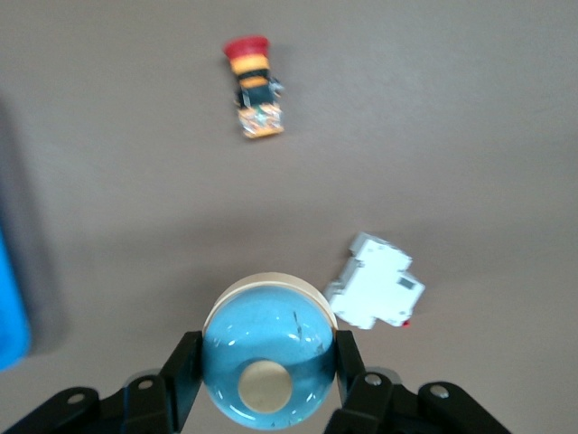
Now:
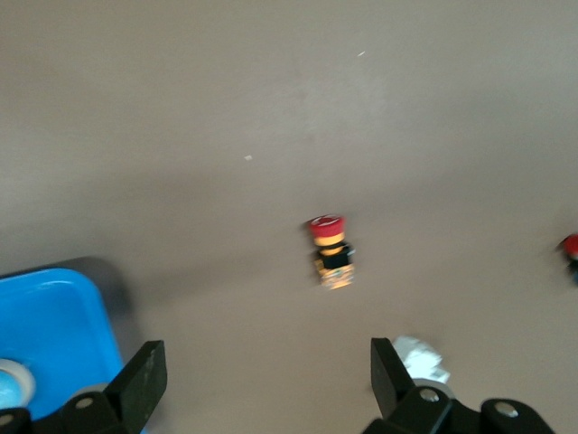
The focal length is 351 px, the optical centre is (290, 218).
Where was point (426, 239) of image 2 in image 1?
[400, 92]
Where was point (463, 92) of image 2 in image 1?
out of view
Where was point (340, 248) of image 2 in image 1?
[261, 79]
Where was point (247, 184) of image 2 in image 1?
out of view
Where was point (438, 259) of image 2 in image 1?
[419, 124]
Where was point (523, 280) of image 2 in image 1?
[556, 171]
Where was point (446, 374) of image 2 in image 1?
[421, 285]
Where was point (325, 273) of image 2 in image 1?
[245, 115]
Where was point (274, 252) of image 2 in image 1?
[187, 93]
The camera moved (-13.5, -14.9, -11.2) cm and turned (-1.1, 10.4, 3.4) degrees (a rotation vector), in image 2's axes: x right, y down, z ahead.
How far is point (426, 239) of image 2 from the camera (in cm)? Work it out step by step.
In image 1: (400, 92)
Lens distortion: small
With the camera's turn undone = (400, 92) rotated by (1.1, -10.4, -3.4) degrees = (326, 85)
Shift in y = 85 - 239 = -154 px
Pixels from centre = 85 - 218 = -133 px
Depth = (focal length · move down - pixels from centre · move ahead) / shift = (351 · (-14.9) - (-133) · (-11.2)) / (-154) = (-5229.9 - 1489.6) / (-154) = -6719.5 / (-154) = 43.6 cm
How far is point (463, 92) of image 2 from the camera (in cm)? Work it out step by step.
In image 1: out of view, so can't triangulate
Depth ≈ 41.0 cm
